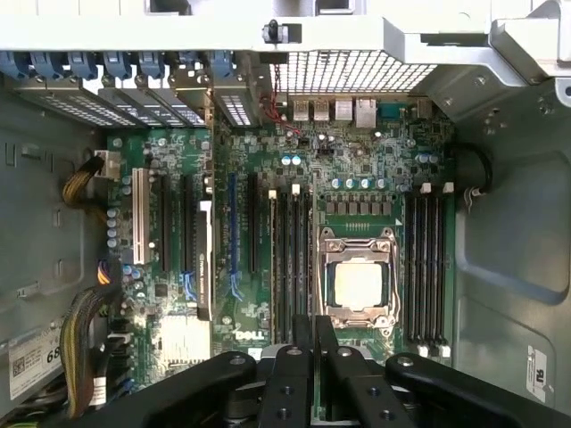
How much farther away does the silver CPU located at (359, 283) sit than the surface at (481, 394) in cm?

23.7 centimetres.

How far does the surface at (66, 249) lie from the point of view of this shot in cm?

27.5 centimetres.

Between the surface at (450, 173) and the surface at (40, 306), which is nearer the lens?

The surface at (40, 306).

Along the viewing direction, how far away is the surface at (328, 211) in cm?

31.9 centimetres.

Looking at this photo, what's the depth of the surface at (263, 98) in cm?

29.2 centimetres.

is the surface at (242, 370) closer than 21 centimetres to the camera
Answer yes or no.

Yes.

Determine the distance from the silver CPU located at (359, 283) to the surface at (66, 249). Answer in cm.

24.7 centimetres.

